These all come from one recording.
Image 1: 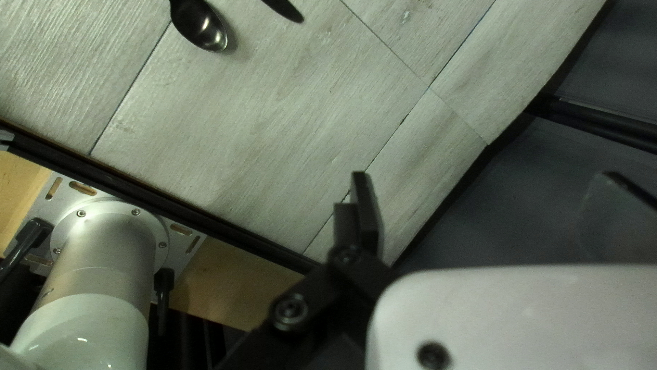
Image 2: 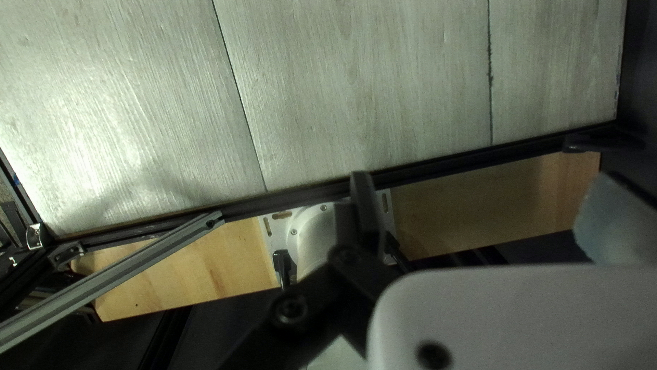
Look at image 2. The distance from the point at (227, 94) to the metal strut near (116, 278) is twenty-four centimetres.
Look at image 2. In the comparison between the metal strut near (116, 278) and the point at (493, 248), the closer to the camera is the metal strut near (116, 278).
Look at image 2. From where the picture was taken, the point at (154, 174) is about forty-nine centimetres away.
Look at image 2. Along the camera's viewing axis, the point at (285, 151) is forty-eight centimetres out.
